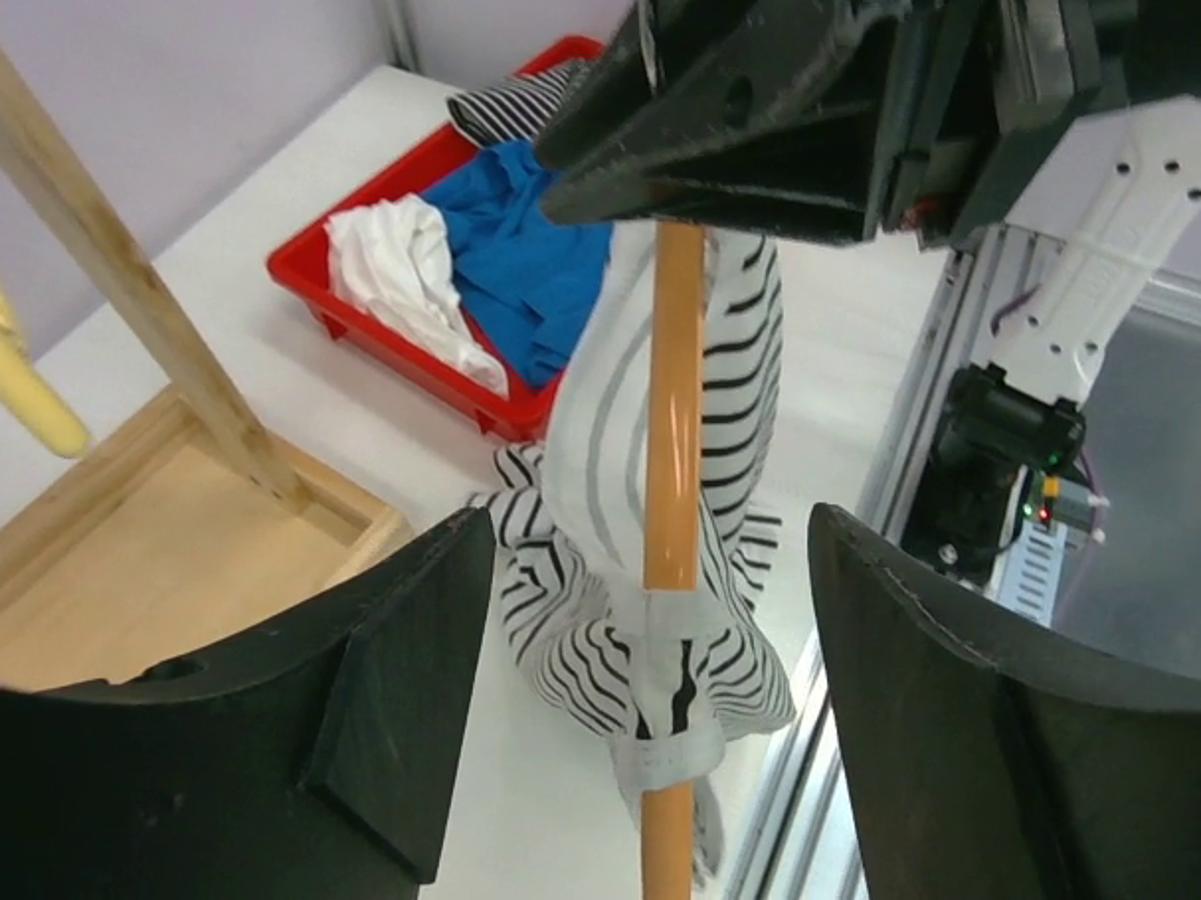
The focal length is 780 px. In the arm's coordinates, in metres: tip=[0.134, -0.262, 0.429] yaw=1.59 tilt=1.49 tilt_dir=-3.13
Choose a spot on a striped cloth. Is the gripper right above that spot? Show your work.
Striped cloth: at (675, 687)
Going straight down, the gripper lands at: (647, 580)
Gap right in the picture ≈ 0.006 m
Gap up in the picture ≈ -0.020 m
Picture right, in the arm's axes = (cos(yaw), sin(yaw)) = (cos(1.59), sin(1.59)) = (-0.019, 1.000)
Picture up, in the arm's axes = (-sin(yaw), cos(yaw)) = (-1.000, -0.019)
Move = gap right × picture right + gap up × picture up = 0.006 × (-0.019, 1.000) + (-0.020) × (-1.000, -0.019) = (0.020, 0.006) m
Target = tip + move = (0.134, -0.262) + (0.020, 0.006) = (0.154, -0.256) m
Length of the move = √(0.020² + 0.006²) = 0.021 m
Lined up (within 0.02 m)? 0.021 ≥ 0.02, so no
